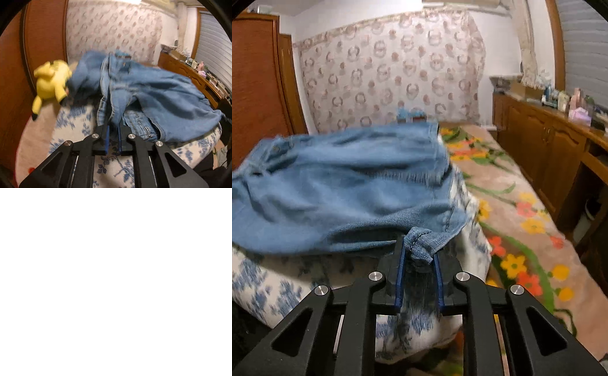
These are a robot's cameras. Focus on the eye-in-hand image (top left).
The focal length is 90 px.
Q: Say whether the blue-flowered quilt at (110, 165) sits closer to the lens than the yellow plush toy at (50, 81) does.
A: Yes
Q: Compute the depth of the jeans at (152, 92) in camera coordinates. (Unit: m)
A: Approximately 0.208 meters
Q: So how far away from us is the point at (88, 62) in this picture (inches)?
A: Approximately 12.1 inches
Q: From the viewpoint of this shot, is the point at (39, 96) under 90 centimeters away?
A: Yes
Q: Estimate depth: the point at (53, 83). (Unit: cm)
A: Approximately 41.7 centimeters
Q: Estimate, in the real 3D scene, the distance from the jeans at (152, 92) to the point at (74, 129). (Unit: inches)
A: Approximately 7.8 inches
